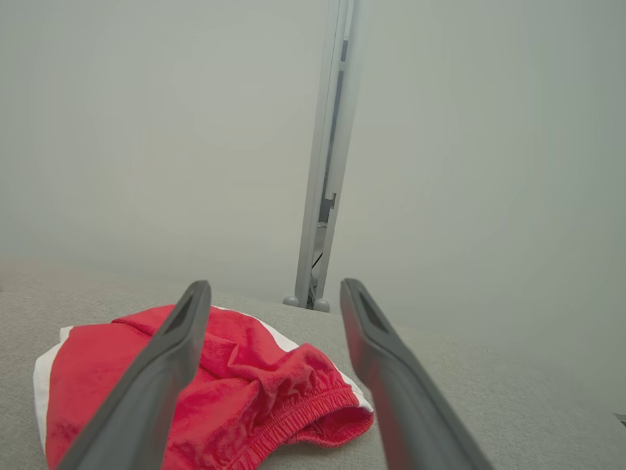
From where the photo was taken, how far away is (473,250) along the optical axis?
2.340 feet

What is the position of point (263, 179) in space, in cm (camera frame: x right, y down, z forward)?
(-11.0, -12.0, 69.5)

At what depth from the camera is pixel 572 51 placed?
61.1cm

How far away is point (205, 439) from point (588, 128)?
790 millimetres

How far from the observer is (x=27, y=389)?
0.23 m

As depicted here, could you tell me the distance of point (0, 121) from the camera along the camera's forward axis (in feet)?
2.23

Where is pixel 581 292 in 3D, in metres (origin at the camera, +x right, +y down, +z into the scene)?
(0.553, 0.119, 0.712)

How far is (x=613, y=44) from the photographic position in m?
0.60

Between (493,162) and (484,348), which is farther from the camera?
(493,162)

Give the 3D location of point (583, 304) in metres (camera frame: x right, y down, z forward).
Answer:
(0.564, 0.147, 0.718)

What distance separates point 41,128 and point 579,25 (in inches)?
42.79

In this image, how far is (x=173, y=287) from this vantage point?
0.47m

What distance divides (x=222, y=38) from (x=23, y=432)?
0.68 metres

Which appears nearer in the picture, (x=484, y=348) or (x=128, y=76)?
(x=484, y=348)

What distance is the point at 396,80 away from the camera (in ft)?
2.12

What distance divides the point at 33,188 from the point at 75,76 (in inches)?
11.73

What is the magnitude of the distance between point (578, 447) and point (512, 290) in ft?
1.55

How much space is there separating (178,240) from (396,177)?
20.06 inches

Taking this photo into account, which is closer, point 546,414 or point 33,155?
point 546,414

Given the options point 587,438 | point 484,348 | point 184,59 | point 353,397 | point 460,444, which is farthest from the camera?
point 184,59

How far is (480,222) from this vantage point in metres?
0.70

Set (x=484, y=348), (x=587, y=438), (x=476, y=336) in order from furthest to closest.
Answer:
(x=476, y=336)
(x=484, y=348)
(x=587, y=438)

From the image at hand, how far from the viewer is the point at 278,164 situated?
687mm
